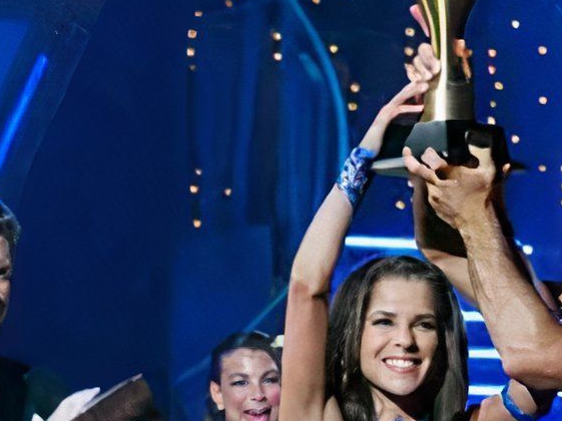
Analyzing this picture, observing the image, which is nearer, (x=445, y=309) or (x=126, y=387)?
(x=445, y=309)

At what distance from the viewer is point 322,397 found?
650cm

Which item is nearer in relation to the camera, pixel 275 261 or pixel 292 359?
pixel 292 359

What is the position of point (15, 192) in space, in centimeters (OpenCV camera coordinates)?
(-81, -6, 1019)

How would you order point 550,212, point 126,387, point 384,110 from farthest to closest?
point 550,212, point 126,387, point 384,110

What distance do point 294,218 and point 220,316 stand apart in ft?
1.30

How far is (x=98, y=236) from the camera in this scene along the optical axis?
10177 millimetres

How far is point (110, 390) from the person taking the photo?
9479mm

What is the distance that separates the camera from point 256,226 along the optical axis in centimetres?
1034

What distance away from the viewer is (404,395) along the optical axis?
648cm

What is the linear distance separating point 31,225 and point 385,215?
1138 mm

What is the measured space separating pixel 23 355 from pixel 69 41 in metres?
0.99

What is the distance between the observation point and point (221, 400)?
361 inches

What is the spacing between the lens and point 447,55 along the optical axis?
19.2 ft

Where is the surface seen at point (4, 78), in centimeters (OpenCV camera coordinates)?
(-85, -41, 1031)

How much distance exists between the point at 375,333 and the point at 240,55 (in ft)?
12.9

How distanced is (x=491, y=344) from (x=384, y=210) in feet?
1.82

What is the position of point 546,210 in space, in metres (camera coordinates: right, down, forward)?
(0.86, 0.00, 10.78)

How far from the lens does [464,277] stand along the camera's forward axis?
20.4 ft

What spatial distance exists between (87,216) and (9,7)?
71 cm

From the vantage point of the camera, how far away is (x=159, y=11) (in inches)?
407

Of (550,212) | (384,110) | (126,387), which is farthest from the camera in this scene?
(550,212)

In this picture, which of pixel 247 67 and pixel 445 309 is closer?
pixel 445 309
